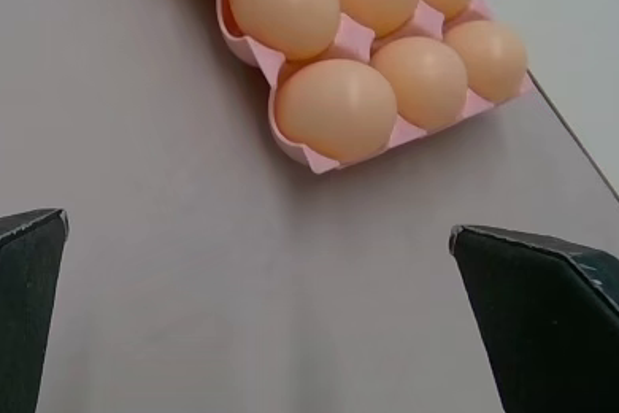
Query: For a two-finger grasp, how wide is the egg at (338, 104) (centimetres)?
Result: To grasp the egg at (338, 104), the gripper must open about 4.2cm.
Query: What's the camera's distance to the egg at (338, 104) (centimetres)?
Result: In this image, the depth of the egg at (338, 104) is roughly 22.2cm.
